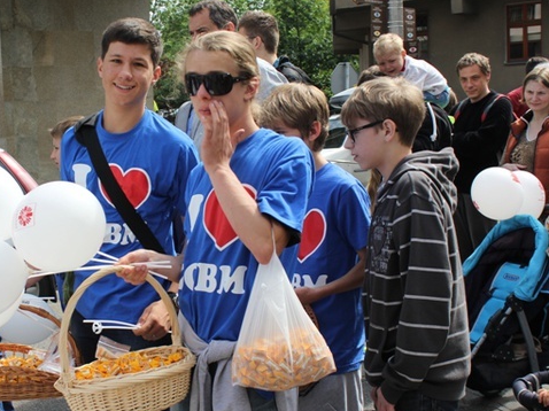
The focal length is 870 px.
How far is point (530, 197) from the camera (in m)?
4.92
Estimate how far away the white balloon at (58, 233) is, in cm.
267.0
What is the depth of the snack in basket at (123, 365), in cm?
274.6
